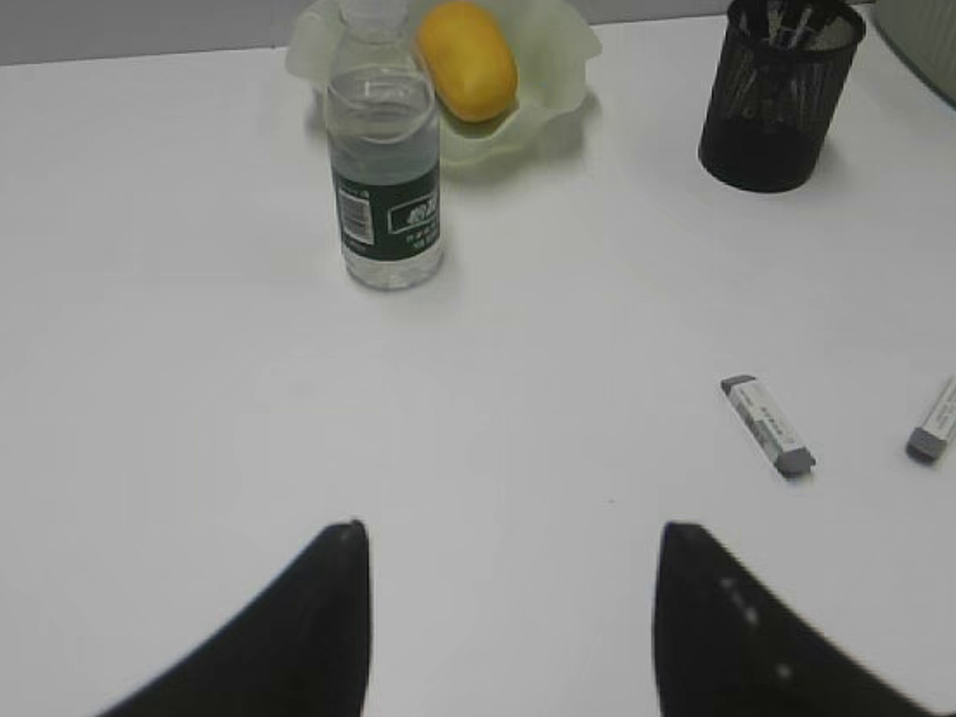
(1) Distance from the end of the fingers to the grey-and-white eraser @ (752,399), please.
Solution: 34.0 centimeters.
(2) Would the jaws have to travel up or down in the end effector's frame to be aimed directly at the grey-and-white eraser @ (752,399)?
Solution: Down.
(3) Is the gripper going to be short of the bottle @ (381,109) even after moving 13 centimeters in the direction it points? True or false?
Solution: True.
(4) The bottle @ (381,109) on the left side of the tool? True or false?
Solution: True.
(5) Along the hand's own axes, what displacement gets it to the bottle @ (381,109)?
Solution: 5.7 centimeters to the left / 3.7 centimeters up / 32.4 centimeters forward.
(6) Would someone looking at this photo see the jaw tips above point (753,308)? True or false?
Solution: False.
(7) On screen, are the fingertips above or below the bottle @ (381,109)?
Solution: Below.
